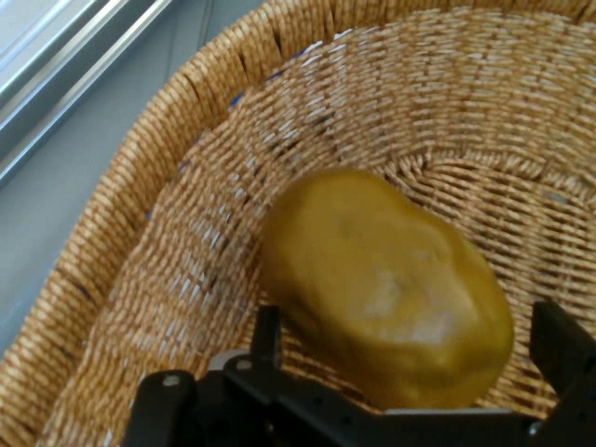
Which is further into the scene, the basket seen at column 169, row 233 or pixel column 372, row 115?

pixel column 372, row 115

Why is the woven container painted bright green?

It isn't green; the woven container is a tan, golden-brown colour.

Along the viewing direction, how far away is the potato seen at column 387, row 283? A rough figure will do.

17 cm

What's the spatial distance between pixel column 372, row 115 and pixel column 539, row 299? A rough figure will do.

10 cm

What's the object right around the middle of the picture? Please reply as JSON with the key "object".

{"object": "potato"}

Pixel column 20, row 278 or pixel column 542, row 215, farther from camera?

pixel column 20, row 278

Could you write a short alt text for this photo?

A shiny yellow-brown potato lies in a woven basket with black gripper parts at the bottom edge.

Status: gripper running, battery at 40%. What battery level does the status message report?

40%

